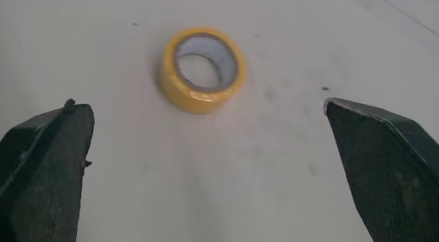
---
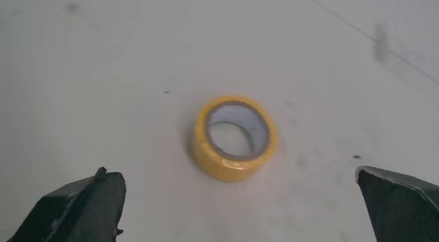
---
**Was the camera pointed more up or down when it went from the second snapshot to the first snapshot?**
down

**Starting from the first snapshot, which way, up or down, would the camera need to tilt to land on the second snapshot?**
up

